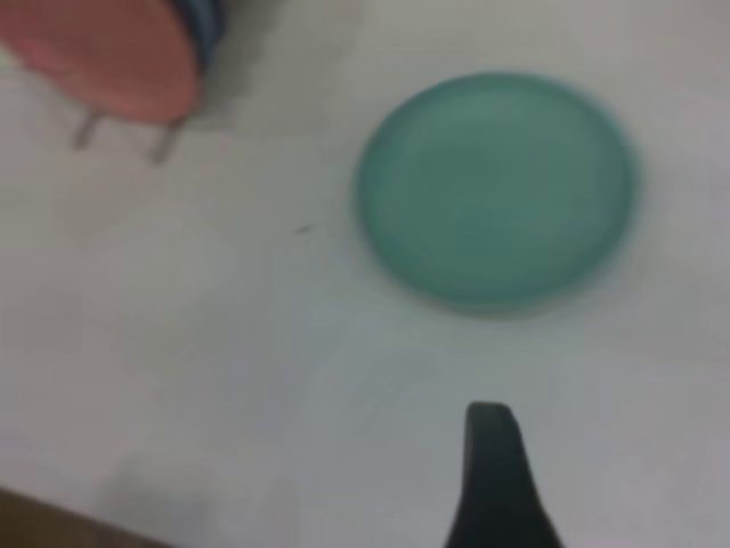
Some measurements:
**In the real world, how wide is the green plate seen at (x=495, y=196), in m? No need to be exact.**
It measures about 0.20 meters.

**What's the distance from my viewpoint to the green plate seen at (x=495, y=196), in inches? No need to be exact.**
Somewhere near 20 inches.

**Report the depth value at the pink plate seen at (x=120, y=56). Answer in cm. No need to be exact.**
It's 55 centimeters away.

